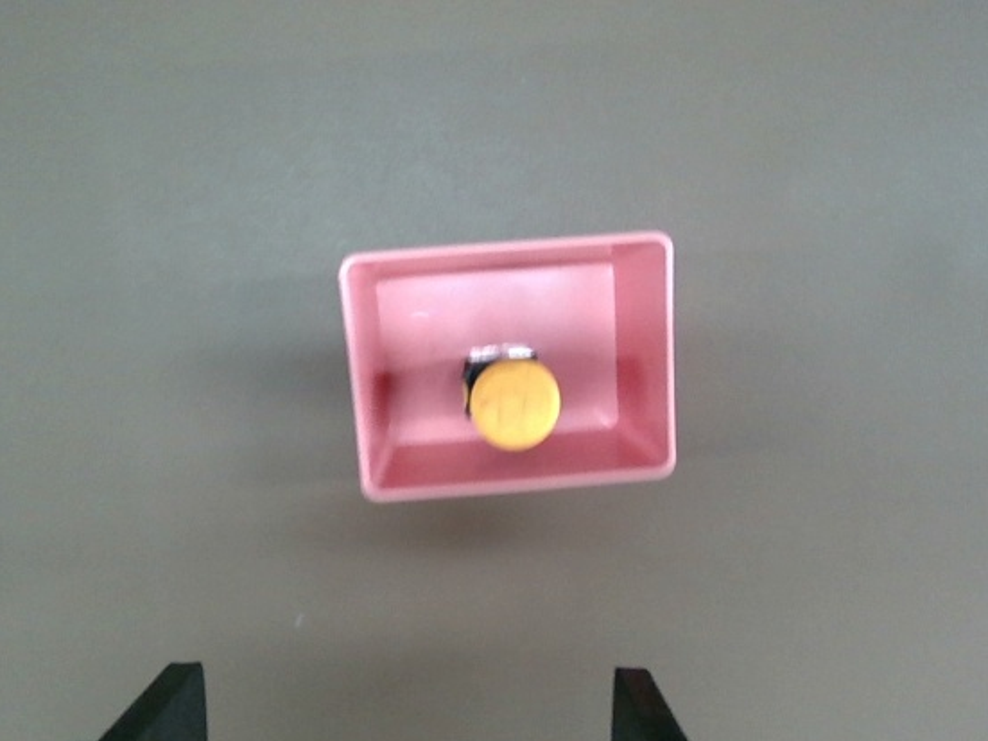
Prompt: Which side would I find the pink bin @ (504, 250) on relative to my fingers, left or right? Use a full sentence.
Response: Measured against the claw, the pink bin @ (504, 250) lies right.

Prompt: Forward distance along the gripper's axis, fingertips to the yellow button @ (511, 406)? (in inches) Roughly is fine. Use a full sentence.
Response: The forward offset of the yellow button @ (511, 406) from the gripper's fingertips along the gripper's pointing direction is 6 in.

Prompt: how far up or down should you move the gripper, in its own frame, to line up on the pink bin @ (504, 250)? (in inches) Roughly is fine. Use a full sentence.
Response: The up/down move of the end effector in its own frame that lines it up with the pink bin @ (504, 250) is 5 in up.

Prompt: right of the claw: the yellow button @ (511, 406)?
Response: Yes.

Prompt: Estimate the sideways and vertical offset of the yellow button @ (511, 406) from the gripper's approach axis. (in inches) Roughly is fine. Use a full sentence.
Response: Aligning the claw with the yellow button @ (511, 406) in gripper coordinates takes 1 in to the right and 2 in up.

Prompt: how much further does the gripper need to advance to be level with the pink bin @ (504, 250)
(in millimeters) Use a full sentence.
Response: The remaining forward travel before the fingers are even with the pink bin @ (504, 250) is 155 mm.

